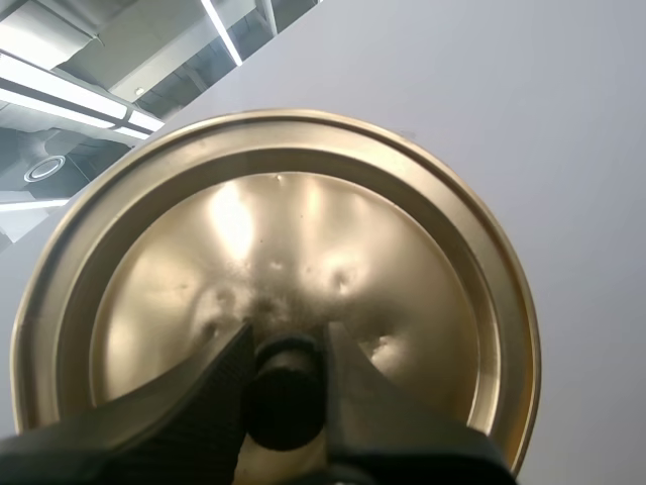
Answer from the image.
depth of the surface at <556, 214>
34.6 cm.
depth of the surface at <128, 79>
190.5 cm.
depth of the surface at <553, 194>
34.3 cm.
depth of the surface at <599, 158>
34.2 cm.
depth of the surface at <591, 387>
36.5 cm.
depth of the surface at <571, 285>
35.9 cm.
